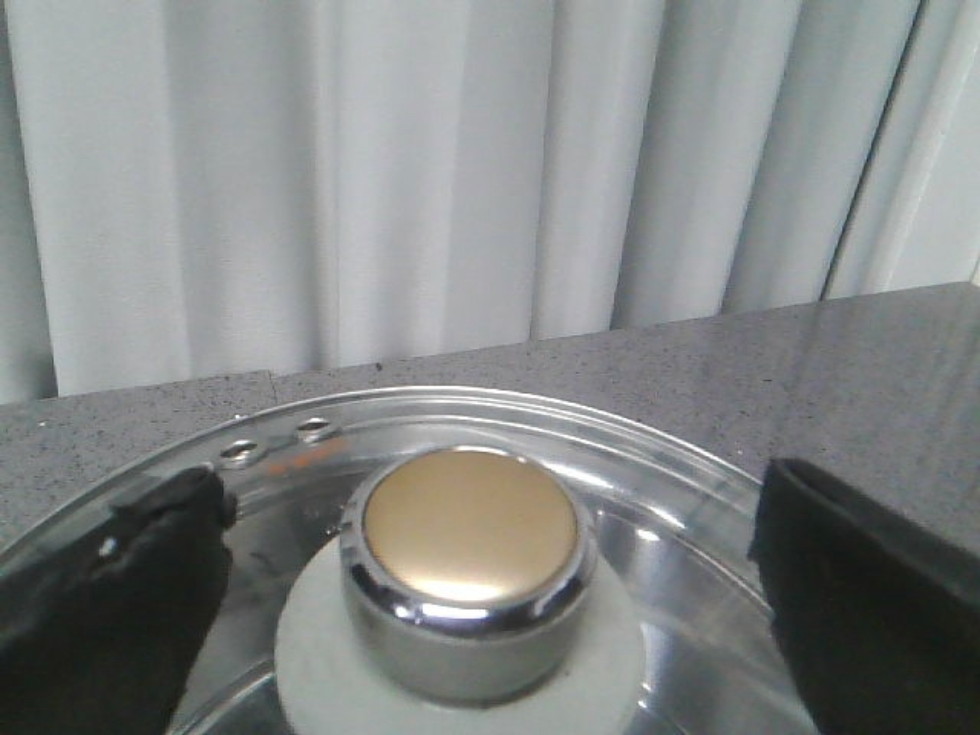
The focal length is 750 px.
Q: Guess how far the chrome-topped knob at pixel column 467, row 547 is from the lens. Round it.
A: 13 centimeters
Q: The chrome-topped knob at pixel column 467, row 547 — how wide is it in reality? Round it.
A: 4 centimeters
